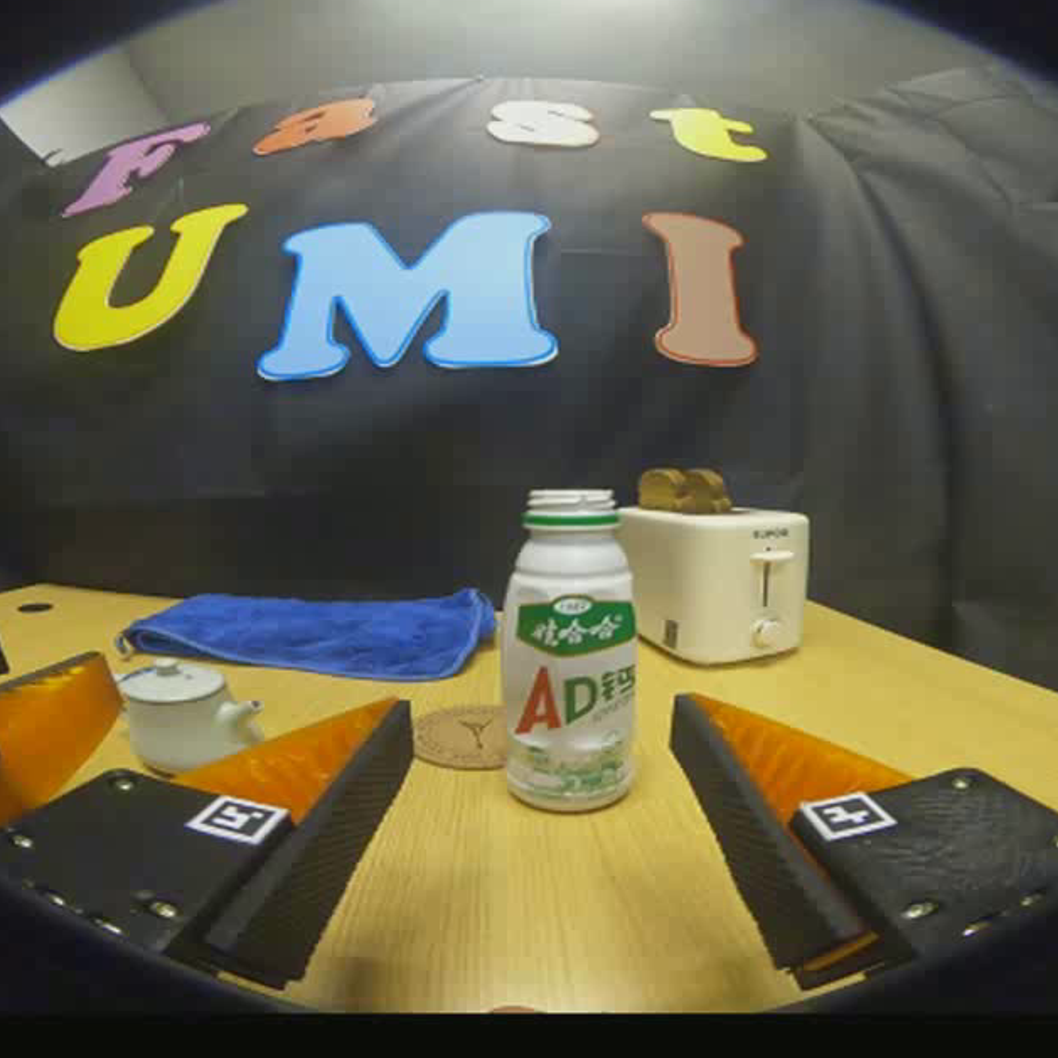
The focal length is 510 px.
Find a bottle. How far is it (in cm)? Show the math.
Position in the image: (570, 588)
Edge pixels: (502, 651), (635, 651)
Size in the image = 635 - 502 = 133 px
Physical size ≈ 6.0 cm
Depth = focal length * physical size / size in the image = 510 * 6.0 / 133 = 23.0 cm
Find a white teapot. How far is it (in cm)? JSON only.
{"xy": [189, 720], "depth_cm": 20.8}
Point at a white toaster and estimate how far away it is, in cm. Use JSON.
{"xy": [720, 563], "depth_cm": 39.6}
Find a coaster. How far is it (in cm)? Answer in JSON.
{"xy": [443, 748], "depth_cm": 28.2}
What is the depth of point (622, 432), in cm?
59.9
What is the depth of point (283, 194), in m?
0.536
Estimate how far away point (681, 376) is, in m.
0.592
